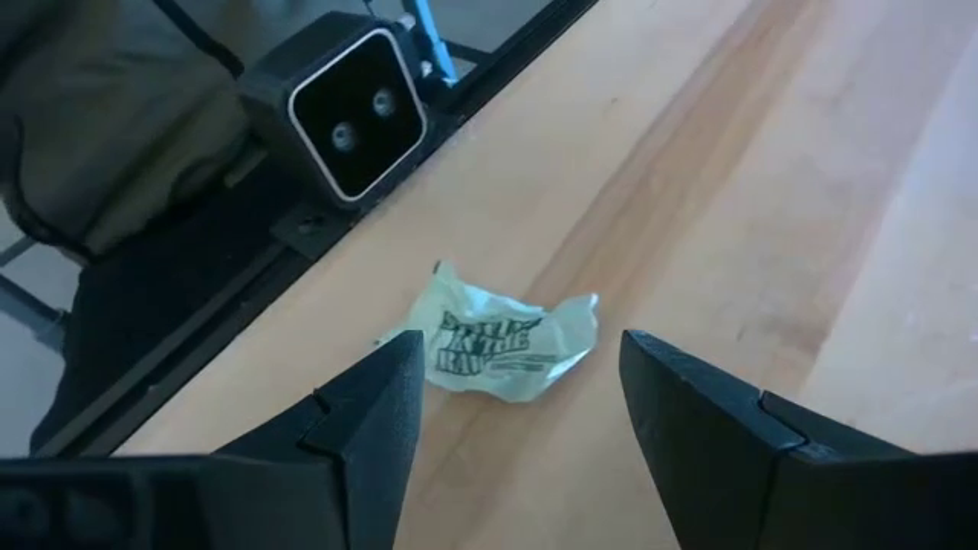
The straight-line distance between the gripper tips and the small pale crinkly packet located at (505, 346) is 2.4 centimeters.
